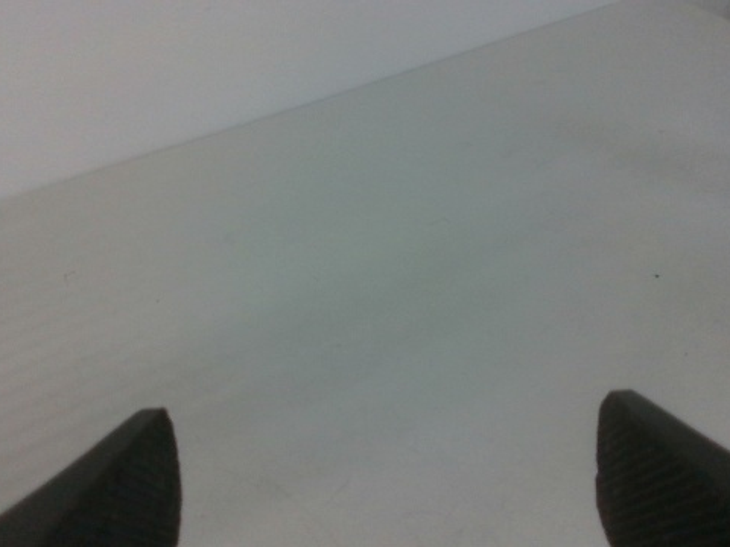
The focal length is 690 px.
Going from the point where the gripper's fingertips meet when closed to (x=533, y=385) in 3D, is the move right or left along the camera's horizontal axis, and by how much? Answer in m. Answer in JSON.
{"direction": "right", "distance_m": 0.097}

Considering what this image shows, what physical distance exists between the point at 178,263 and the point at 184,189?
10.0 cm

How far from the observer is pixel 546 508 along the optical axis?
0.359 meters

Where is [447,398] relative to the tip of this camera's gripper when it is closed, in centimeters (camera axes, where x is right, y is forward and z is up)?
(4.5, 29.7, -4.5)

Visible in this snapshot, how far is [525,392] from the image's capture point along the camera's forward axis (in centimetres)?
41.5

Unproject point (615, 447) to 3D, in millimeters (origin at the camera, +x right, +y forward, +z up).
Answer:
(40, 111, -28)

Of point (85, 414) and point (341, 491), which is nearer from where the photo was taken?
point (341, 491)

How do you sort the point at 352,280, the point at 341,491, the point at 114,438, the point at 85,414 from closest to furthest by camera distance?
1. the point at 114,438
2. the point at 341,491
3. the point at 85,414
4. the point at 352,280

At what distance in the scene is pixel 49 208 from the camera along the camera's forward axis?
0.588m

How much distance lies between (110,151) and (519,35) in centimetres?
46.4

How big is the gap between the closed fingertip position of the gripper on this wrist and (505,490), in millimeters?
273

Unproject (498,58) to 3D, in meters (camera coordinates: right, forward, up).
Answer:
(0.144, 0.748, 0.234)

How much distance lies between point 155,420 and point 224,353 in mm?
353

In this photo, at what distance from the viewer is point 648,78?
2.266 ft

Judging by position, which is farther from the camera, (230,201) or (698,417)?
(230,201)

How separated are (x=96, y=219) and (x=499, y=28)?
1.489ft

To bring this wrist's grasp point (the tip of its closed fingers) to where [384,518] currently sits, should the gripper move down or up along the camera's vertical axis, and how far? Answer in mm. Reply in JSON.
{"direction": "down", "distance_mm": 98}

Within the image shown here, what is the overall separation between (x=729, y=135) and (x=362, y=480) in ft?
1.482

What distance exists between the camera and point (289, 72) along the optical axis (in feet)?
2.109

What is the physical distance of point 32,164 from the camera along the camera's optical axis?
579mm

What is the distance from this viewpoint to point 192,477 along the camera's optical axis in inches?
15.29

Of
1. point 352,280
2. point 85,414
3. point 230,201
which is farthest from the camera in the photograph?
point 230,201

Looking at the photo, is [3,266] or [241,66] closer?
[3,266]

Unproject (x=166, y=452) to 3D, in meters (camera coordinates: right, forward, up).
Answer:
(-0.032, 0.111, -0.029)

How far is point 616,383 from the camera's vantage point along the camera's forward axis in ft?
1.361

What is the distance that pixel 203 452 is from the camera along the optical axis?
400 millimetres

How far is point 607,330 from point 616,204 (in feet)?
0.460
